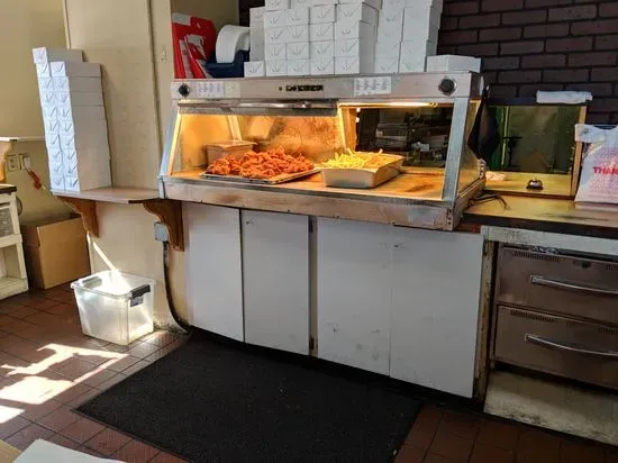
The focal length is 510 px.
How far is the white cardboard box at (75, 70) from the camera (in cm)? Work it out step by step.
Endpoints: (50, 69), (100, 69)
Actual size ≈ 29.1 cm
Apparent size = 100 - 50 = 50 px
Depth = focal length * actual size / apparent size = 510 * 29.1 / 50 = 296.8 cm
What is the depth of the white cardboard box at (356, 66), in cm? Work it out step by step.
Endpoints: (334, 65), (373, 65)
Actual size ≈ 17.8 cm
Apparent size = 373 - 334 = 39 px
Depth = focal length * actual size / apparent size = 510 * 17.8 / 39 = 232.8 cm
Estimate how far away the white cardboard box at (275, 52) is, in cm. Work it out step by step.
Endpoints: (264, 51), (286, 51)
Actual size ≈ 10.6 cm
Apparent size = 286 - 264 = 22 px
Depth = focal length * actual size / apparent size = 510 * 10.6 / 22 = 245.7 cm
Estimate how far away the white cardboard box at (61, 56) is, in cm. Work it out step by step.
Endpoints: (32, 55), (83, 53)
Actual size ≈ 29.7 cm
Apparent size = sqrt((83 - 32)^2 + (55 - 53)^2) = 51 px
Depth = focal length * actual size / apparent size = 510 * 29.7 / 51 = 297.0 cm
